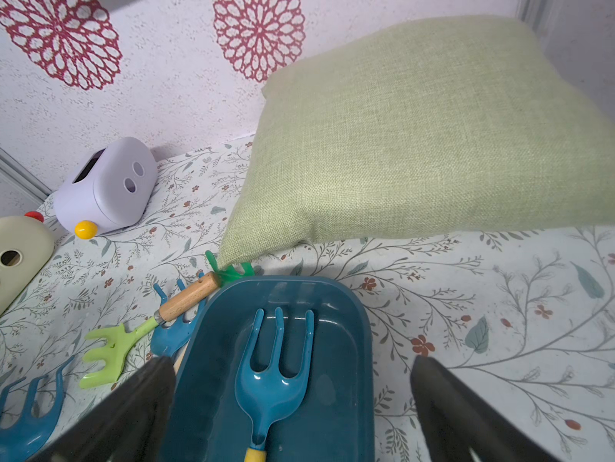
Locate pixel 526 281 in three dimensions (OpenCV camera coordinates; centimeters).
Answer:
(21.2, 4.6, 26.5)

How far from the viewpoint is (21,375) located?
0.342 metres

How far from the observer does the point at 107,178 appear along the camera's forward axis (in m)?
0.430

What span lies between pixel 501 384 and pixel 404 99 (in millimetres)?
255

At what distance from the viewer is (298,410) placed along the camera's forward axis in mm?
236

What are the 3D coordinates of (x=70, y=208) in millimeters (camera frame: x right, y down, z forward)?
(-405, -36, 415)

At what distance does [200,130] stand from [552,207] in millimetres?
636

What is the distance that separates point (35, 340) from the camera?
1.226 ft

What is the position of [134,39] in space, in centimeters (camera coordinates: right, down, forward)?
(-33.4, -34.4, 47.0)

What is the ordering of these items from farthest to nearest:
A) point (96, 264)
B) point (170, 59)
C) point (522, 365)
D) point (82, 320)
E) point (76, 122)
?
point (76, 122)
point (170, 59)
point (96, 264)
point (82, 320)
point (522, 365)

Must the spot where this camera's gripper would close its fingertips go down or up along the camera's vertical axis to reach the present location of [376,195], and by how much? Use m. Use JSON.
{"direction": "up", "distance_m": 0.080}

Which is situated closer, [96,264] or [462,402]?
[462,402]

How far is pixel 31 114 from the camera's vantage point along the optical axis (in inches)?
21.96

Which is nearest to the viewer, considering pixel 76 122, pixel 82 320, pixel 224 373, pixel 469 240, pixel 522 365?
pixel 522 365

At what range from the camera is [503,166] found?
8.95 inches

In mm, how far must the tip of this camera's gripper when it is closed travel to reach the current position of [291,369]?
180

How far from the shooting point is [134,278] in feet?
1.319

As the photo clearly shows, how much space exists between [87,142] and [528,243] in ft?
2.891

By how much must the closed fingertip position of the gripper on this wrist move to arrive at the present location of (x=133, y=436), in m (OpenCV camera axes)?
(-0.049, 0.010, -0.018)

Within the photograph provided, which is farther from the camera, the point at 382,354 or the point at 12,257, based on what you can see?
the point at 12,257

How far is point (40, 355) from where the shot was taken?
35.4cm

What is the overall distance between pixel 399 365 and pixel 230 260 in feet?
0.647

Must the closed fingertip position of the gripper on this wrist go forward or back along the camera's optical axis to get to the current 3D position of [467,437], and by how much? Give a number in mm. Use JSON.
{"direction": "back", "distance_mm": 21}

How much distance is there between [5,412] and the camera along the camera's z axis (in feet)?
1.029

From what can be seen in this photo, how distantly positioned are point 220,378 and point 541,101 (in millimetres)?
387

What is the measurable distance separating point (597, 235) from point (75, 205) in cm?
69.8

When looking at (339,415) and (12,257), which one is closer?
(339,415)
